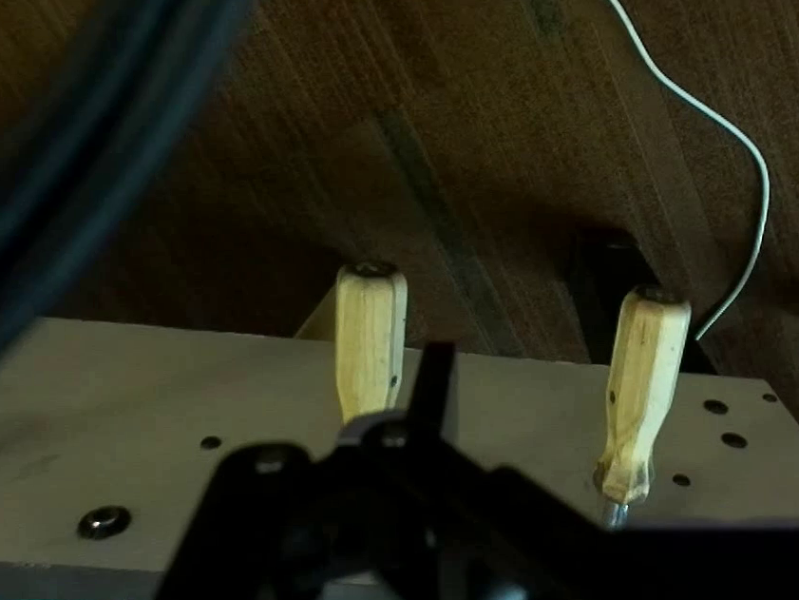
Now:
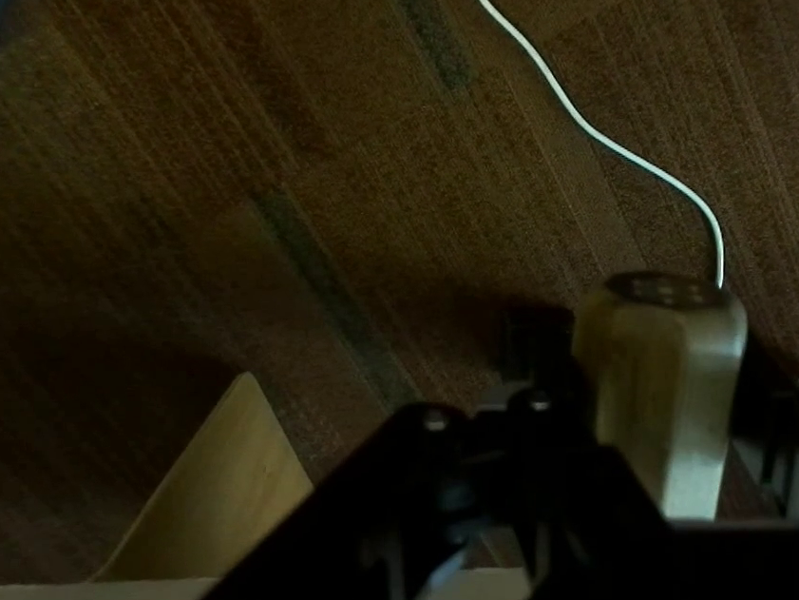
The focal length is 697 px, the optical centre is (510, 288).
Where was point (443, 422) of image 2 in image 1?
on the gripper
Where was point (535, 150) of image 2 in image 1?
[612, 91]
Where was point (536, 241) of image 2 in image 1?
[606, 171]
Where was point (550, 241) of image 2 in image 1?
[618, 172]
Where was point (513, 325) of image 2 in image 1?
[581, 240]
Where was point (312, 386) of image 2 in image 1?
[408, 280]
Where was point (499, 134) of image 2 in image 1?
[583, 75]
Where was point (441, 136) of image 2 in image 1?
[534, 74]
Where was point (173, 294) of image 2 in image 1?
[305, 192]
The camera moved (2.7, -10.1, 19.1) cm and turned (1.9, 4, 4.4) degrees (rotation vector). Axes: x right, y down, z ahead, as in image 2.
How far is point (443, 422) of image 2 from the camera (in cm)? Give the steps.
In image 1: it moves with the camera, so can't triangulate
Depth by eye ≈ 11.7 cm
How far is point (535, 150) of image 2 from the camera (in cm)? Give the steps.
In image 1: (612, 91)
Lens distortion: small
Without the rotation = (612, 91) rotated by (-1.9, -4, -4.4) degrees = (548, 112)
Shift in y = 112 - 150 = -38 px
Pixels from centre = 112 - 288 = -176 px
Depth = (focal length · move down - pixels from centre · move ahead) / shift = (697 · (-10.1) - (-176) · 19.1) / (-38) = (-7039.7 - (-3361.6)) / (-38) = -3678.1 / (-38) = 96.8 cm
